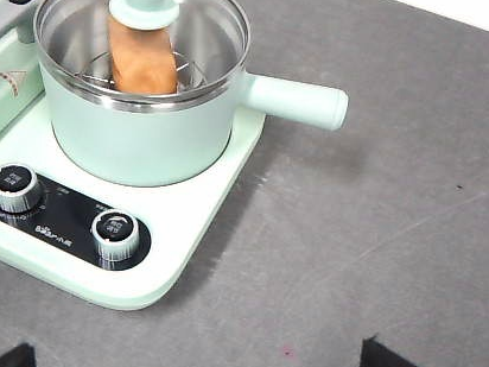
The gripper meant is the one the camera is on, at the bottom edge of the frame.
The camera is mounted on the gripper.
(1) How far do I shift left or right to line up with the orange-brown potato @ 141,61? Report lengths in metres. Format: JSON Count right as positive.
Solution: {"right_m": -0.042}
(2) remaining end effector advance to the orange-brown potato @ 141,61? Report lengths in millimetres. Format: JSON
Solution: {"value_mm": 308}
